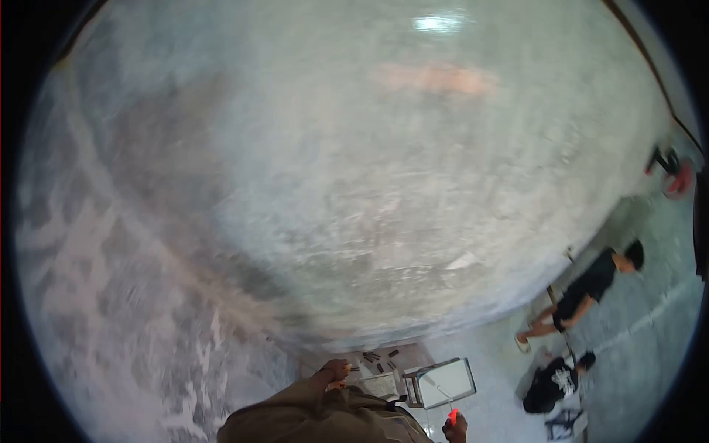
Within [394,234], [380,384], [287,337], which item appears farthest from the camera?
[287,337]

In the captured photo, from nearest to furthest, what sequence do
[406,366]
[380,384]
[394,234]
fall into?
[394,234]
[380,384]
[406,366]

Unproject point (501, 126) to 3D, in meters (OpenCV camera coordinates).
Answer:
(0.297, -0.208, 0.391)

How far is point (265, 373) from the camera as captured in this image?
3.735 ft

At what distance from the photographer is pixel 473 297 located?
1209 mm

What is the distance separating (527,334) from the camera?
67.37 inches

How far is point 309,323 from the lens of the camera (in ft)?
3.833

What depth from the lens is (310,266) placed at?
70.4cm

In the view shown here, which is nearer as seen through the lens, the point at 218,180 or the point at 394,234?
the point at 218,180

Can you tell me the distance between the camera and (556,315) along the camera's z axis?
4.833ft

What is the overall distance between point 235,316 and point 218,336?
8.34 inches

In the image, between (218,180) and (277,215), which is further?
(277,215)

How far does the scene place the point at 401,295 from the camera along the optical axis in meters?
0.962

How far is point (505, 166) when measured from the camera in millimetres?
486

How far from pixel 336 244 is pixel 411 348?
5.748 feet

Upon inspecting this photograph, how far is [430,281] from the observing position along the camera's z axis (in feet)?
2.942

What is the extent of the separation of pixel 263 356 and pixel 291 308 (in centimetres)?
62.3

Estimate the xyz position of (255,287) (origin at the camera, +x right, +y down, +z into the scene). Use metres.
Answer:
(-0.415, 0.250, 0.781)

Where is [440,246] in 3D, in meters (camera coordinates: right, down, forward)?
(0.251, 0.077, 0.710)

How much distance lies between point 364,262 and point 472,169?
1.430ft

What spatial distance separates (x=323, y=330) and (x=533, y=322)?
7.000ft

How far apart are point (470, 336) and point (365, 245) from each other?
6.907 feet

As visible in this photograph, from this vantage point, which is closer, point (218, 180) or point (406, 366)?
point (218, 180)
